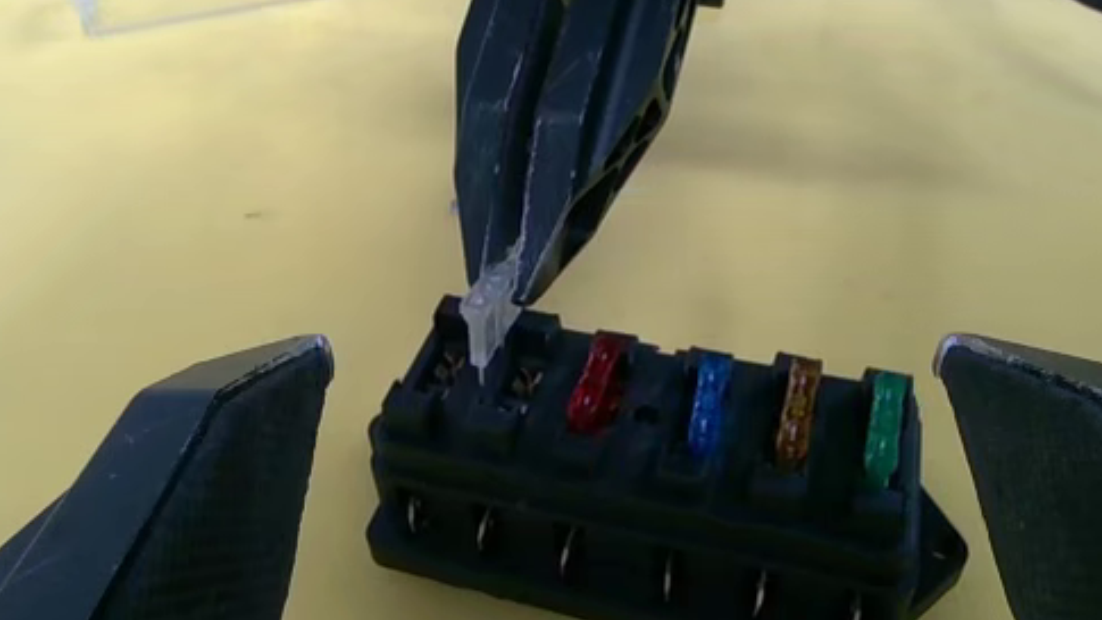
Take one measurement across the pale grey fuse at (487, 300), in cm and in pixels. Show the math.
Actual size ≈ 1.0 cm
Edges: (469, 290), (516, 317)
Size in the image = √((516 - 469)² + (317 - 290)²) = 54 px
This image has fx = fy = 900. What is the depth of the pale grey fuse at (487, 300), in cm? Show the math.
Distance = focal length × actual size / size in the image = 900 × 1.0 / 54 = 16.7 cm
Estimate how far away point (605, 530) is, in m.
0.151
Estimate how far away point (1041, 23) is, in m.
0.311
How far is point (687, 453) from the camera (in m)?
0.148
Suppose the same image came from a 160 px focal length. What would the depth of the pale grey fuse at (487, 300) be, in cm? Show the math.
Distance = focal length × actual size / size in the image = 160 × 1.0 / 54 = 3.0 cm
